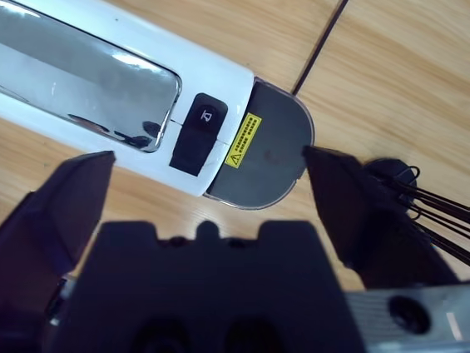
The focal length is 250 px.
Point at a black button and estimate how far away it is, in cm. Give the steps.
Pixel: (197, 131)
Endpoints: (183, 171), (213, 97)
Size in the image = sqrt((213 - 183)^2 + (171 - 97)^2) = 80 px
Physical size ≈ 4.8 cm
Distance = focal length * physical size / size in the image = 250 * 4.8 / 80 = 15.0 cm
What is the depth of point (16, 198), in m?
0.38
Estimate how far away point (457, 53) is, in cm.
34.5
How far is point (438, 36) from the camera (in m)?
0.34
